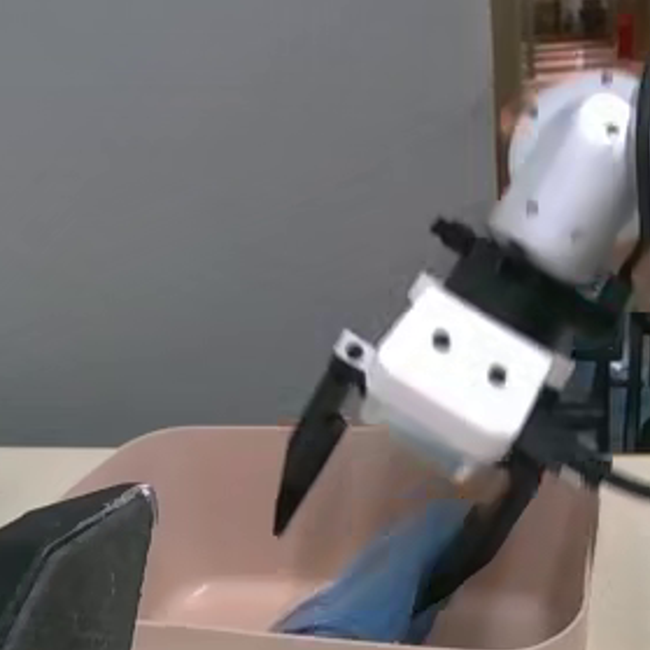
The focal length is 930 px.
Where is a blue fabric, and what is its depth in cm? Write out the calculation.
Location: (371, 599)
Edges: (361, 554), (427, 633)
Size in pixels = sqrt((427 - 361)^2 + (633 - 554)^2) = 103 px
True size ≈ 4.3 cm
Depth = focal length * true size / size in pixels = 930 * 4.3 / 103 = 38.8 cm
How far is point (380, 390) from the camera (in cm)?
28.0
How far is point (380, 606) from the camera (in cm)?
37.1
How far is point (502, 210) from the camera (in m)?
0.323
